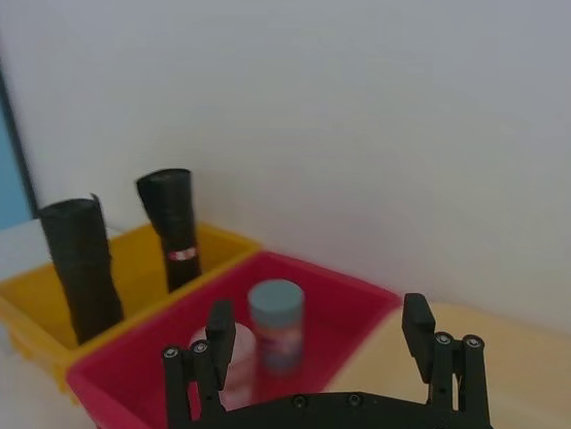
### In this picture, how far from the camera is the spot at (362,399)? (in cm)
10.9 cm

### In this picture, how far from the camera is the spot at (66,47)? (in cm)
61.5 cm

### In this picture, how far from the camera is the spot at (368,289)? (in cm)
40.2 cm

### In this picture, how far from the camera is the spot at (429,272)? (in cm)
38.5 cm

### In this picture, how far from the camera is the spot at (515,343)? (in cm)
32.4 cm

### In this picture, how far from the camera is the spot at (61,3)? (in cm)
58.3 cm

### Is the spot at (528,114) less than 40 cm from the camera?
Yep

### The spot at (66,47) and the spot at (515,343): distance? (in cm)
69.1 cm

